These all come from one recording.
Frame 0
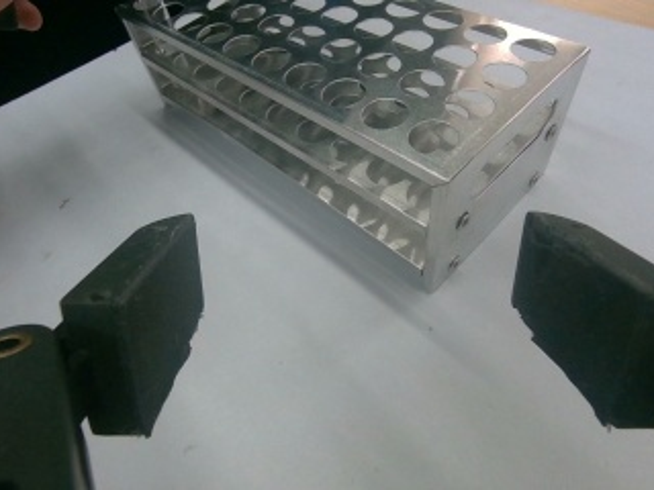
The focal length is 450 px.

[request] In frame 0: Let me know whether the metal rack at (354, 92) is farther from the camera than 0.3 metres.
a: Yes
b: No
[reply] b
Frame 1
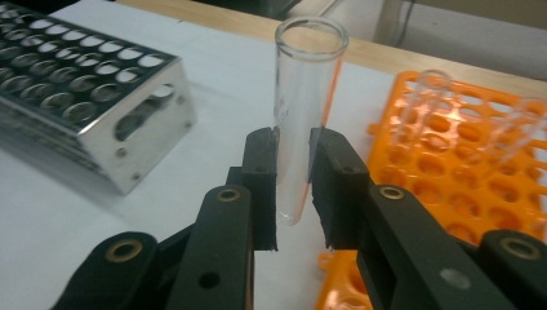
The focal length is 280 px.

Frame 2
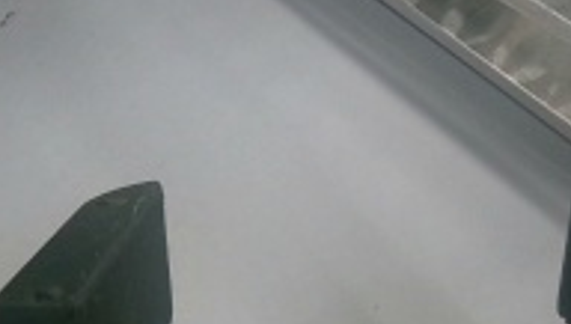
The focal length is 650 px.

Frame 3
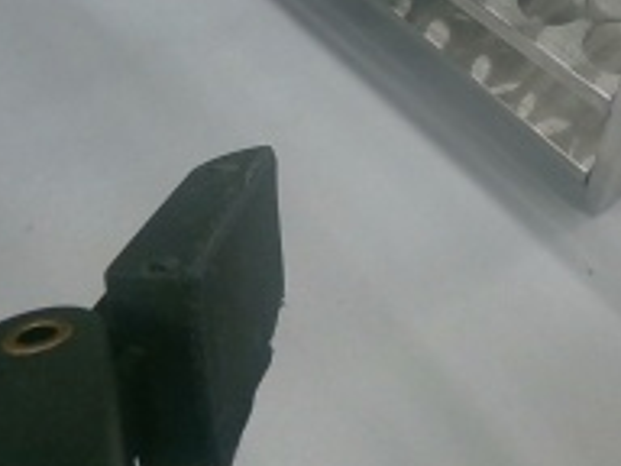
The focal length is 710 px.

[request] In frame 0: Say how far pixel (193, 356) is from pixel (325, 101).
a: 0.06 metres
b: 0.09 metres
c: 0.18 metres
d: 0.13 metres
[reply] d
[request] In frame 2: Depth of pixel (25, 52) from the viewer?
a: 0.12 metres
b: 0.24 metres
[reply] b
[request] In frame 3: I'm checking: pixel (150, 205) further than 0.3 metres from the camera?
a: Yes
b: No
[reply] b
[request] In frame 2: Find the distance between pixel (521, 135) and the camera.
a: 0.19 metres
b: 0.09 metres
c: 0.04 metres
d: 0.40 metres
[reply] a
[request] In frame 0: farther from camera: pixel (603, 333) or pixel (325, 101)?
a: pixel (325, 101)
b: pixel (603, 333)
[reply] a
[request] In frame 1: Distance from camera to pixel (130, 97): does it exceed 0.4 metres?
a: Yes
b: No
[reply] b
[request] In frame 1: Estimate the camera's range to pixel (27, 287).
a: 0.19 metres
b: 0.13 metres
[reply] a
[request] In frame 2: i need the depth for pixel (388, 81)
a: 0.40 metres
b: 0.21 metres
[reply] b
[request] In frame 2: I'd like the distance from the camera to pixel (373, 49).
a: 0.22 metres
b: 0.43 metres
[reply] a
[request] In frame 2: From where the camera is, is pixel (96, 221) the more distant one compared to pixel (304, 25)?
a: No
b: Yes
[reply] a
